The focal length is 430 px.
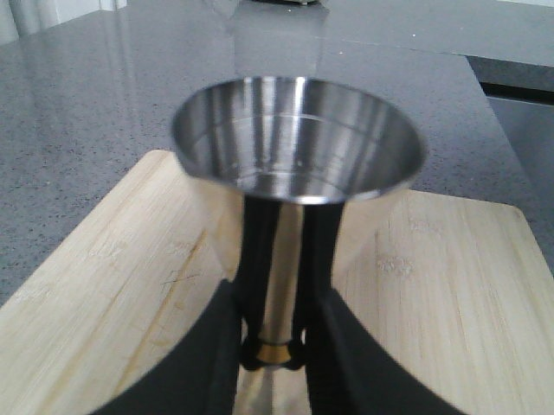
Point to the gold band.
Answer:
(275, 353)

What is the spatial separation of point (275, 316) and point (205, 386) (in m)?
0.023

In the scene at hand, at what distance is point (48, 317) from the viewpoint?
0.200 meters

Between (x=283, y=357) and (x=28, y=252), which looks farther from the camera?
(x=28, y=252)

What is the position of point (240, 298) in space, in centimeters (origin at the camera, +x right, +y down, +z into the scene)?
(-0.8, 2.3, 9.0)

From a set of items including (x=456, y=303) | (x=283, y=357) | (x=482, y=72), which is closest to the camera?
(x=283, y=357)

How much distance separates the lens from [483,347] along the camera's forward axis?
0.666ft

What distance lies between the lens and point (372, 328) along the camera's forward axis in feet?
0.681

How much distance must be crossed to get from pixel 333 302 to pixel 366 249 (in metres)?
0.170

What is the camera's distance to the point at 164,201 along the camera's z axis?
0.920ft

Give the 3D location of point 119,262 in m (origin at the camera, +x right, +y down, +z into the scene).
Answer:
(-0.086, 0.039, 0.233)

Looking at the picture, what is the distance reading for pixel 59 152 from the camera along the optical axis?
14.03 inches

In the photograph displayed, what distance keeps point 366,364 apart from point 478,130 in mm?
434

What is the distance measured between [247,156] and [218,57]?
529 millimetres

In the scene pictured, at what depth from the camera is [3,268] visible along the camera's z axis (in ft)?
0.810

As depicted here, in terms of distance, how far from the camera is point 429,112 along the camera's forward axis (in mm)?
483

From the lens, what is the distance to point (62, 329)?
19.5cm

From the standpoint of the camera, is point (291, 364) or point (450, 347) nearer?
point (291, 364)
